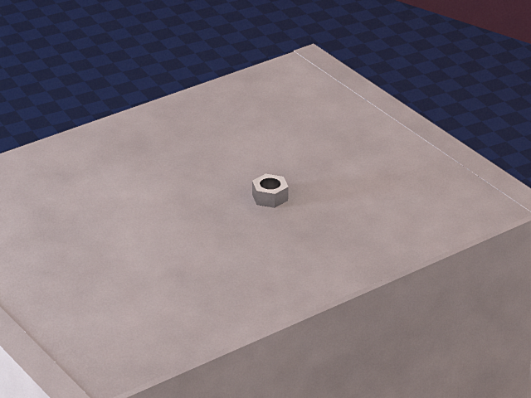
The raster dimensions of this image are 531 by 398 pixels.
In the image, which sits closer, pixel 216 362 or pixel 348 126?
pixel 216 362

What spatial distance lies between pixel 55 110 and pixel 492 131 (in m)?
0.856

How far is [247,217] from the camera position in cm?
107.8

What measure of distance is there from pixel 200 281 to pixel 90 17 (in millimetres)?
2971

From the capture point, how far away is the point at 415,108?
3653mm

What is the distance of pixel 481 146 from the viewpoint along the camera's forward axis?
353.9 centimetres

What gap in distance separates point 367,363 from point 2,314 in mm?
209

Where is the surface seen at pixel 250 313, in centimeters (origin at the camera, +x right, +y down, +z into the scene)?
(-0.8, 6.2, 100.2)

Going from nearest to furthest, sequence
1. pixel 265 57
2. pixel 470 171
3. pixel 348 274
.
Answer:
pixel 348 274, pixel 470 171, pixel 265 57

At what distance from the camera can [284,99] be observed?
3.904 feet

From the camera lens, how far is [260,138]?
115.0 centimetres

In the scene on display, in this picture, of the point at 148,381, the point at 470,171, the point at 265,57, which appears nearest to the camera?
the point at 148,381

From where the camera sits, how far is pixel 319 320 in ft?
3.301

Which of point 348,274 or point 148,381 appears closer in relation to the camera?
point 148,381

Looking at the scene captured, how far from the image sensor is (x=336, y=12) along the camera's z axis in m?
3.979

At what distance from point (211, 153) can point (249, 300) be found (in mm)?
151

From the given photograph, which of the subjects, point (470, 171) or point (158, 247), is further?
point (470, 171)

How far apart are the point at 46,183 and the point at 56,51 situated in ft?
9.017

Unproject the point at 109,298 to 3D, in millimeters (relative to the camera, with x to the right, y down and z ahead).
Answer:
(-86, 55, 1011)

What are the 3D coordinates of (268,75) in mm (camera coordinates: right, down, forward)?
(2, -82, 1216)

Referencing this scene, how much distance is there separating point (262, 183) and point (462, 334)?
0.487ft

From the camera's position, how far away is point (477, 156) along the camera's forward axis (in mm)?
1136

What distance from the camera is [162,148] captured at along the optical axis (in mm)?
1139
